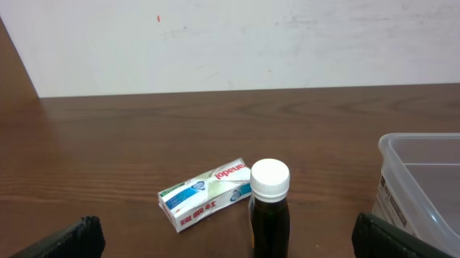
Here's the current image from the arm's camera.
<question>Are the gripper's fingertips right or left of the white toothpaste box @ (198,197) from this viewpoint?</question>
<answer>right</answer>
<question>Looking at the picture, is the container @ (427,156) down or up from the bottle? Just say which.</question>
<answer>up</answer>
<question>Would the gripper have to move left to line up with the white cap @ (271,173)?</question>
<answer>no</answer>
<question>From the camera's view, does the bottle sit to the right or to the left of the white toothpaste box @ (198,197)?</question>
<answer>right</answer>
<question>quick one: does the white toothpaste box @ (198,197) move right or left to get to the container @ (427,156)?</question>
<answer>right</answer>
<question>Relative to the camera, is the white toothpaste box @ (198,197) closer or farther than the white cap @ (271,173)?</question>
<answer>farther</answer>
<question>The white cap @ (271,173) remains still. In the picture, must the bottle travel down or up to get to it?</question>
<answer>up</answer>
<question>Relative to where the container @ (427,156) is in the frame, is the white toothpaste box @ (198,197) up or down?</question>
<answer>down</answer>
